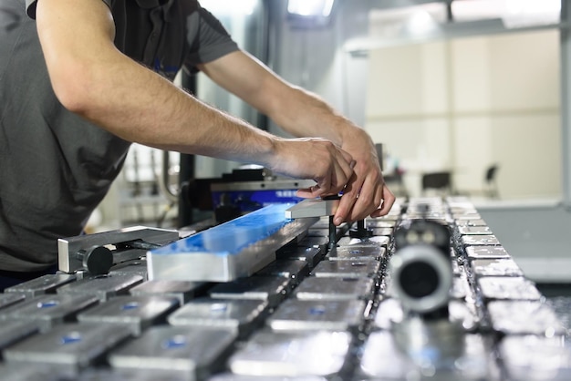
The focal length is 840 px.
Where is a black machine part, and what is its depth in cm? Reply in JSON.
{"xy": [422, 266], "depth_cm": 95.2}
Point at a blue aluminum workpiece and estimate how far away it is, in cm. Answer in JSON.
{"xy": [227, 247], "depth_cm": 110.0}
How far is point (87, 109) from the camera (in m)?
1.273
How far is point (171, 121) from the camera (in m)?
1.291
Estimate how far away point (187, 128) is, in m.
1.304
